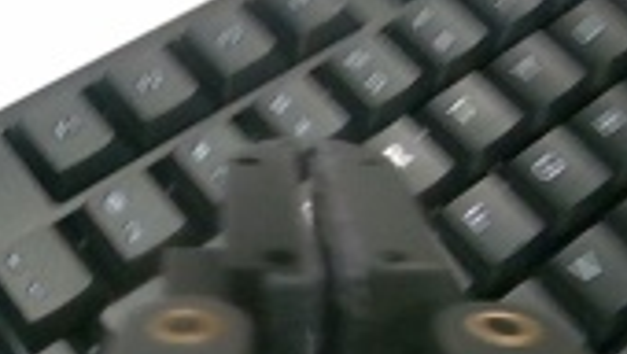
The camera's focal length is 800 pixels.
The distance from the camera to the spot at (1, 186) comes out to 139 millimeters.
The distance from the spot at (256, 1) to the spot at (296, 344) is 104 millimeters.
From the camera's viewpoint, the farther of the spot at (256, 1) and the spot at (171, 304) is the spot at (256, 1).
